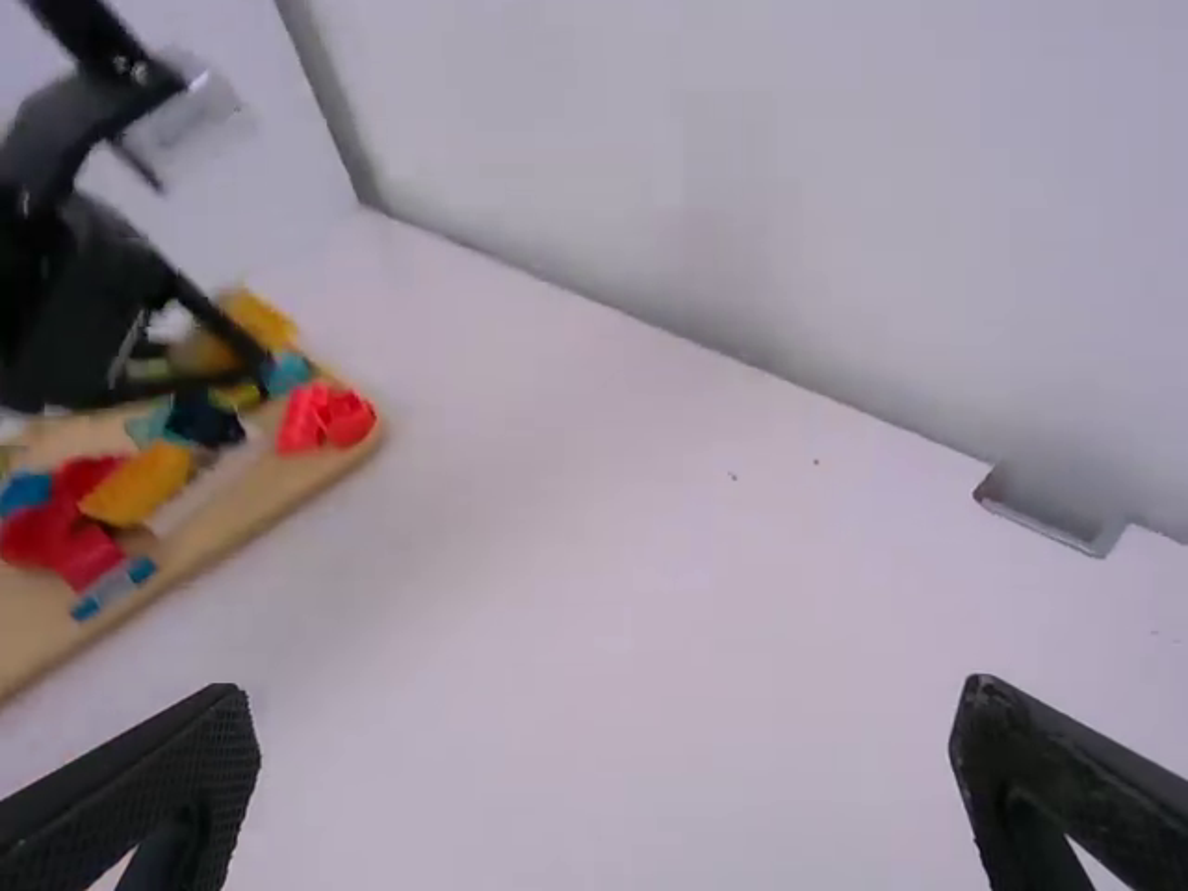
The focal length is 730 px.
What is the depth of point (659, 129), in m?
0.47
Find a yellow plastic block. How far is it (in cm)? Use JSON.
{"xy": [125, 500], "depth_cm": 45.6}
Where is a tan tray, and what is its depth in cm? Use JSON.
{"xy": [39, 632], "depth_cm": 42.6}
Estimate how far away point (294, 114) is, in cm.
75.3
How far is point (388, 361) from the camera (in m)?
0.59
